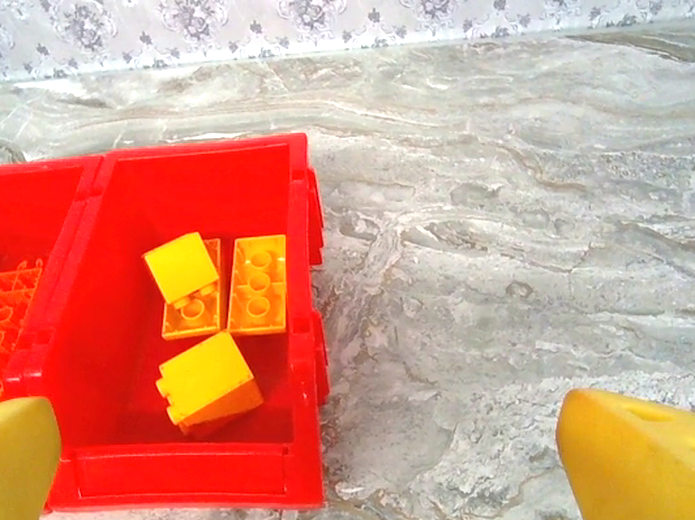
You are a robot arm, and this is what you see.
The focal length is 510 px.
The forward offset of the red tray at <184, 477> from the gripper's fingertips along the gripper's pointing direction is 3 in.
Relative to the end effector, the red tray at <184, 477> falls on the left.
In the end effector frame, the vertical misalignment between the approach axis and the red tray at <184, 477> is 4 in down.
